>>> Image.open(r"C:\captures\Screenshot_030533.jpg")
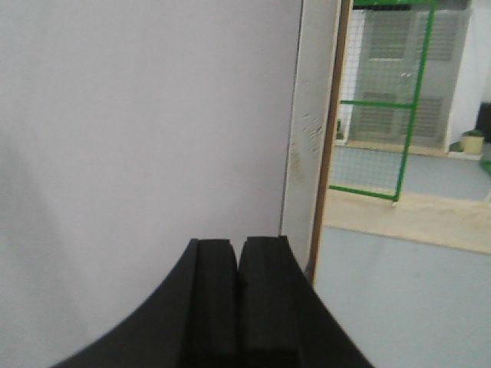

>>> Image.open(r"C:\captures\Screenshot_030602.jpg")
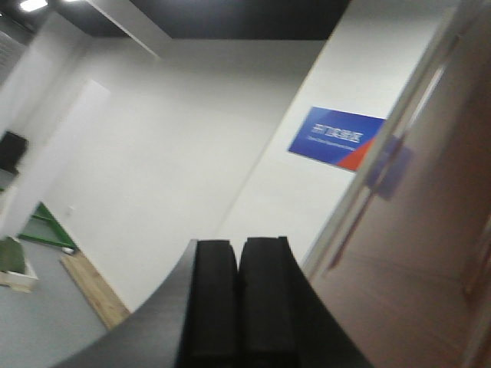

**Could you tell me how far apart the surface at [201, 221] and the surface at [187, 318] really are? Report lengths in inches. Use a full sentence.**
Measured point to point, the surface at [201, 221] and the surface at [187, 318] are 124.0in apart.

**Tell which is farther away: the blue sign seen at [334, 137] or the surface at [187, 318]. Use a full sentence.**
Of the pair the blue sign seen at [334, 137] and the surface at [187, 318], the one farther out is the blue sign seen at [334, 137].

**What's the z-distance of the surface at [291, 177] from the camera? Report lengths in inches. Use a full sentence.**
The z-distance from the camera to the surface at [291, 177] is 86.3in.

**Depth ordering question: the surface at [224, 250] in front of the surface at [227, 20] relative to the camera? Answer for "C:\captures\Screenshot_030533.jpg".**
Yes

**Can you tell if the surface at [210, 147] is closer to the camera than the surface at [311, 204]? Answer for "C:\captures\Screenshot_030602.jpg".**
No

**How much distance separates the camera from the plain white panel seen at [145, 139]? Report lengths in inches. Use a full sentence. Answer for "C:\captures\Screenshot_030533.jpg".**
Along the camera's viewing axis, the plain white panel seen at [145, 139] is 17.7in out.

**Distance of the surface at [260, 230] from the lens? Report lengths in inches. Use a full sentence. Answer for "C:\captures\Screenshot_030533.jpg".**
The distance from the camera to the surface at [260, 230] is 17.3in.

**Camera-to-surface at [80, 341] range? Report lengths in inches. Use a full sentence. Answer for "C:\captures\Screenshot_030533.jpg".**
Along the camera's viewing axis, the surface at [80, 341] is 22.3in out.

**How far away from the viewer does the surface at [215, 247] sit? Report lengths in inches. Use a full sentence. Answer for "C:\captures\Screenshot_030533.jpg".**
The z-distance from the camera to the surface at [215, 247] is 4.4in.

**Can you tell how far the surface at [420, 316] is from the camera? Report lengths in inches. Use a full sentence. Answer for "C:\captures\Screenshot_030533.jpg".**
The distance between the lens and the surface at [420, 316] is 64.5in.

